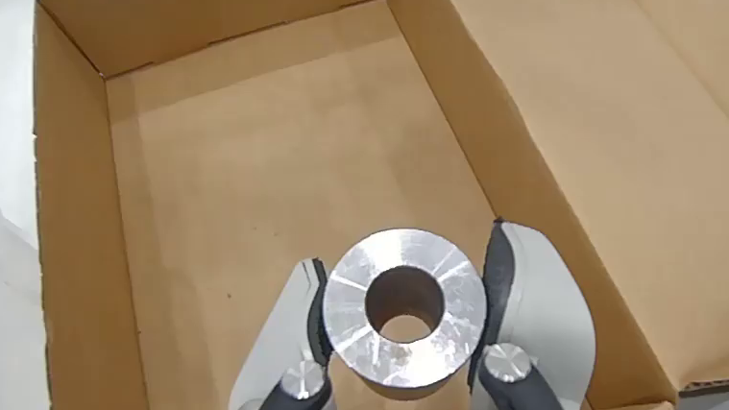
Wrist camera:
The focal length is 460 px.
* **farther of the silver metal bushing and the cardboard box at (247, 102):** the cardboard box
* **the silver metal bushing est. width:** 3.8cm
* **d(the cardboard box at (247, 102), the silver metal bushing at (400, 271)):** 23.3cm
